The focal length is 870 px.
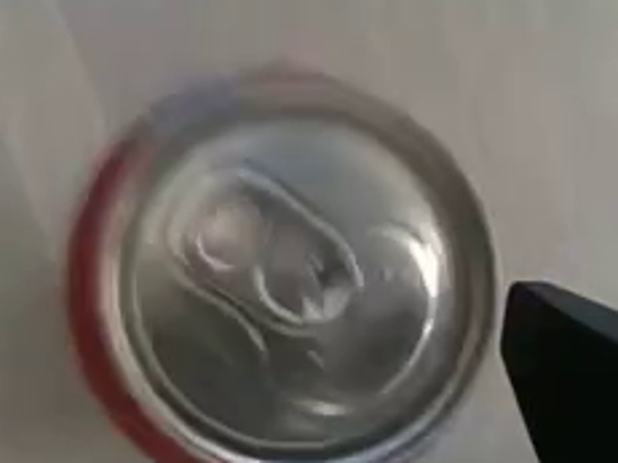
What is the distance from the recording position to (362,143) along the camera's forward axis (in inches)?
4.81

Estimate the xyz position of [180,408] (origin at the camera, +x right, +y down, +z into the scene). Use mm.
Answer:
(-17, 23, 115)

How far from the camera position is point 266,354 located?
0.384 ft

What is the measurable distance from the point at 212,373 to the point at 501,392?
15.6 centimetres

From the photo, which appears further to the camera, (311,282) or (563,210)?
(563,210)

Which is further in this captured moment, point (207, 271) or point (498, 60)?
point (498, 60)

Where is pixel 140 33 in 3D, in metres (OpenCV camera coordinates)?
(-0.049, -0.057, 0.242)

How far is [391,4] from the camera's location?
0.26 m

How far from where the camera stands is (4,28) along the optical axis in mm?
234

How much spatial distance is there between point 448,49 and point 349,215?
0.503ft

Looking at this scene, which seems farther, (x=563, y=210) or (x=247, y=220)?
(x=563, y=210)

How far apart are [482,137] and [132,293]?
0.17 meters

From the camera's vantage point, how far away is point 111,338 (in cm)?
11.5

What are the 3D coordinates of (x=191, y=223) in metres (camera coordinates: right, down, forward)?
(-0.016, -0.001, 0.117)

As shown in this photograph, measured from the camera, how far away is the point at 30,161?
0.23 metres

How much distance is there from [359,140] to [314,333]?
27 mm

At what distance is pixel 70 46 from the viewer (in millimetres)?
237

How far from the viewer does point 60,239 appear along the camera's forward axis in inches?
9.15

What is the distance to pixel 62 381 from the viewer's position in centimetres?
23.0

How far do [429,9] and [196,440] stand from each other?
180 mm

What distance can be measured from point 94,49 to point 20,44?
21 millimetres
